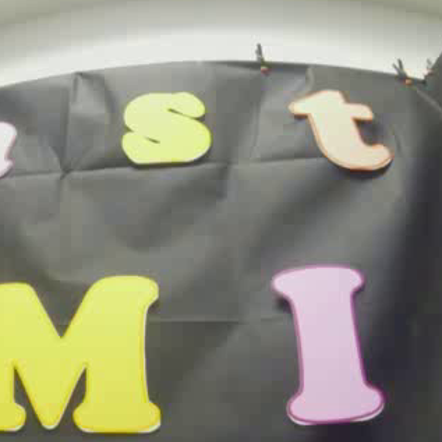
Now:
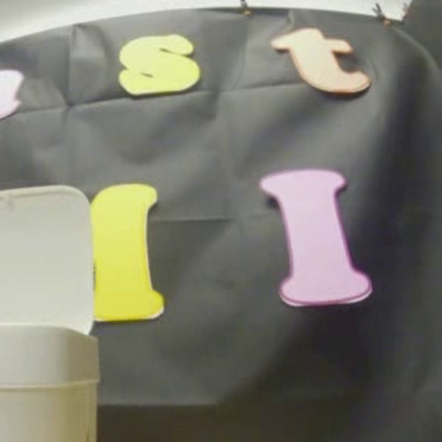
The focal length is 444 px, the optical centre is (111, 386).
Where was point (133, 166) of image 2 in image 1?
[132, 251]
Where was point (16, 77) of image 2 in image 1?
[9, 132]
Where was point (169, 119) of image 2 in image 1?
[175, 195]
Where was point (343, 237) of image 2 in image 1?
[358, 347]
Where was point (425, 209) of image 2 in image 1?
out of view
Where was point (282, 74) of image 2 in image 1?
[299, 146]
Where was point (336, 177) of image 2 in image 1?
[354, 276]
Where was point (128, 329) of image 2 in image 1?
out of view
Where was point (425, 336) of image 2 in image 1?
out of view
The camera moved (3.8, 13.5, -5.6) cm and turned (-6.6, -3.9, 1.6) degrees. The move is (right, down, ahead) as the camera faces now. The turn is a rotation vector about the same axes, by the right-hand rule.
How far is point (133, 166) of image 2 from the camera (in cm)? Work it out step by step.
Same point in image 1: (132, 251)
Lens distortion: too large to triangulate
Depth: about 80.7 cm
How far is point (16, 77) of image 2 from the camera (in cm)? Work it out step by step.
Same point in image 1: (9, 132)
Lens distortion: too large to triangulate
Depth: about 88.5 cm
